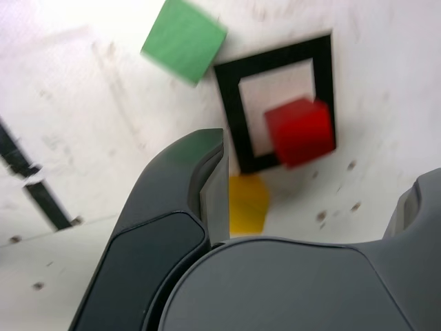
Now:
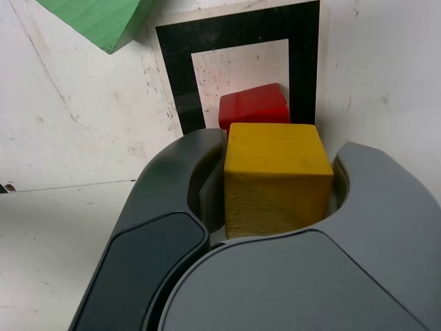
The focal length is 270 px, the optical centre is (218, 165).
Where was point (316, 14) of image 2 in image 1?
[326, 51]
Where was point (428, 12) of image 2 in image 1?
[401, 43]
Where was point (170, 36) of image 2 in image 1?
[220, 77]
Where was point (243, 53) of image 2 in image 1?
[275, 84]
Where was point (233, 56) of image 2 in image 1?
[268, 87]
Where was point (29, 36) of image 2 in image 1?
[108, 88]
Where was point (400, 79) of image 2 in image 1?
[390, 91]
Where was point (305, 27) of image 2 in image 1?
[319, 61]
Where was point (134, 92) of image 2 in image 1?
[190, 124]
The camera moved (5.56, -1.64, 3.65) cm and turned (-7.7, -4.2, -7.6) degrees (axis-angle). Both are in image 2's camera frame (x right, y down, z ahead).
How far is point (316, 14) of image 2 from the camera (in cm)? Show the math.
Match in image 1: (326, 51)
Lens distortion: small
Without the rotation = (326, 51) rotated by (7.7, 4.2, 7.6) degrees = (376, 19)
Shift in x = 376 - 316 = 60 px
Pixels from centre = 376 - 218 = 158 px
Depth = (focal length * move right - pixels from centre * move ahead) / shift = (270 * 5.56 - 158 * 3.65) / 60 = (1501.2 - 576.7) / 60 = 924.5 / 60 = 15.4 cm
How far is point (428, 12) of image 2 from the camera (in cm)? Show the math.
Match in image 1: (401, 43)
Lens distortion: small
Without the rotation = (401, 43) rotated by (7.7, 4.2, 7.6) degrees = (466, 18)
Shift in x = 466 - 428 = 38 px
Pixels from centre = 466 - 218 = 248 px
Depth = (focal length * move right - pixels from centre * move ahead) / shift = (270 * 5.56 - 248 * 3.65) / 38 = (1501.2 - 905.2) / 38 = 596 / 38 = 15.7 cm
